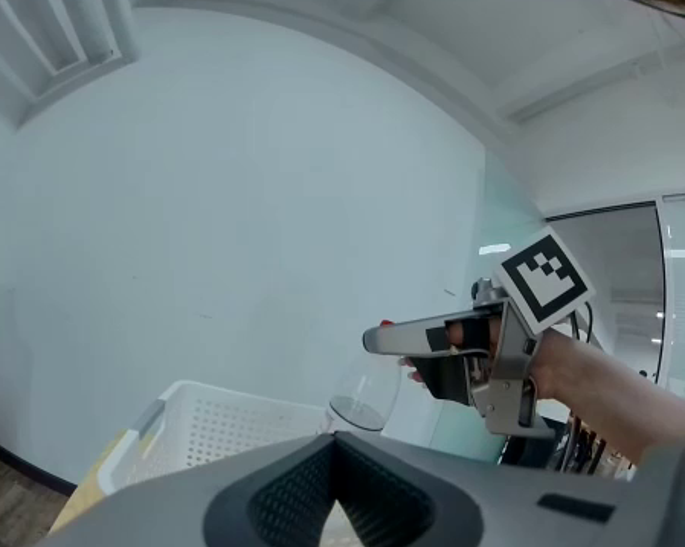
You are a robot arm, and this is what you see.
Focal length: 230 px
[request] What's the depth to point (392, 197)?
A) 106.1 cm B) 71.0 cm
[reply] A
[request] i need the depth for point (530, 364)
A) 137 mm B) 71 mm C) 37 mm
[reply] A
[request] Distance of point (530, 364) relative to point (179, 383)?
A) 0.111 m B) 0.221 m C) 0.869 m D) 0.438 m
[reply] D
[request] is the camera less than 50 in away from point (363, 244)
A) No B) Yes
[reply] B
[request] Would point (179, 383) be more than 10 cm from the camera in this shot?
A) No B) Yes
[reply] B
